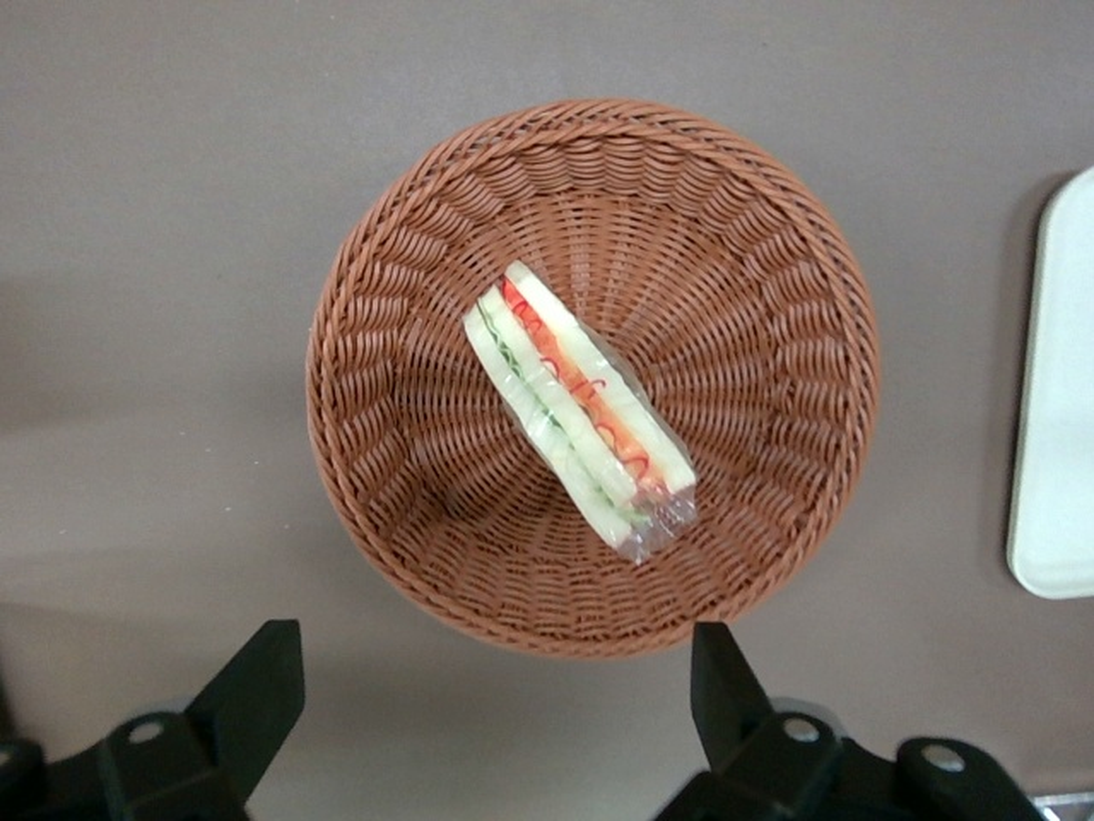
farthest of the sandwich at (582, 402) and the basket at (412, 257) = the basket
